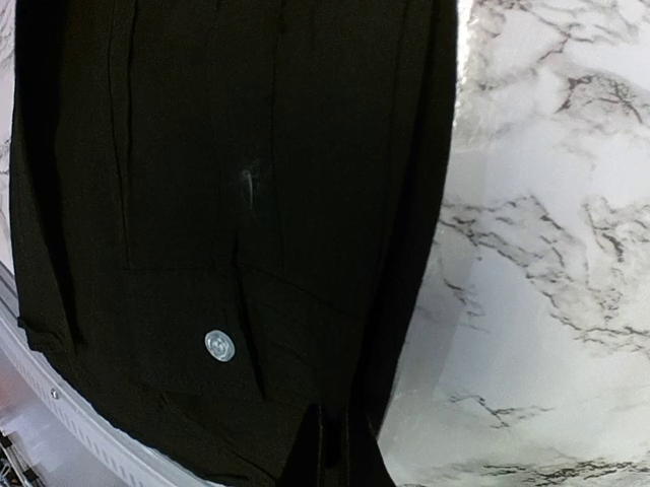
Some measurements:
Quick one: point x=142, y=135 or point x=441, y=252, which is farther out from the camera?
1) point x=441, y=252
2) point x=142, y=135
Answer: 2)
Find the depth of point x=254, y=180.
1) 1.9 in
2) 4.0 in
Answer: 2)
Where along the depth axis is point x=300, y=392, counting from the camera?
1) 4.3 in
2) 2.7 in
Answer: 1)
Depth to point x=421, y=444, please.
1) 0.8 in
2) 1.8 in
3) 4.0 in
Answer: 3)
